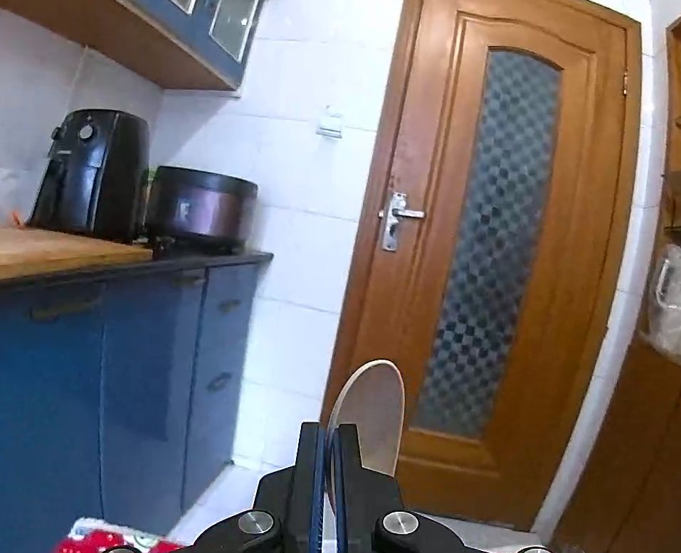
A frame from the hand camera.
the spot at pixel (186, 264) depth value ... 85.8 cm
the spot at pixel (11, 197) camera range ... 85.2 cm
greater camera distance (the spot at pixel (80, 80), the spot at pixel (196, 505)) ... The spot at pixel (196, 505)
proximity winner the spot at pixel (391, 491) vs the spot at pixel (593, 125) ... The spot at pixel (391, 491)
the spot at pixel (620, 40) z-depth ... 117.0 cm
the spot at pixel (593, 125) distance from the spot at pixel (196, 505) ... 177.6 cm
